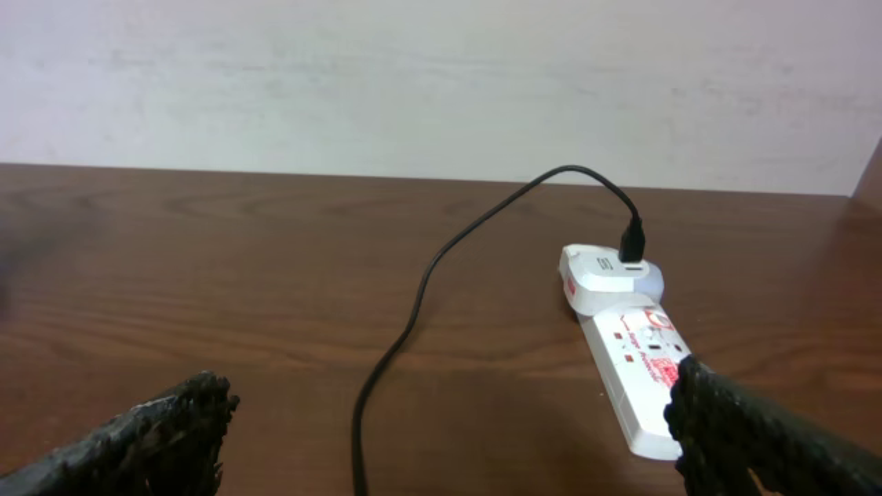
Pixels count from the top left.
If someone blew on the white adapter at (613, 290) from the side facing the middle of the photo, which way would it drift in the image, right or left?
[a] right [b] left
a
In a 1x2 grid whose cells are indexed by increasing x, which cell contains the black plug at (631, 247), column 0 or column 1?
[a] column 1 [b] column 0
a
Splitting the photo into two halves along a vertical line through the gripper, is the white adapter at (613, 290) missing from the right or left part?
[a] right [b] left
b
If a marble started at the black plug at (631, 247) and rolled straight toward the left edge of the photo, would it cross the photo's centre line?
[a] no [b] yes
b
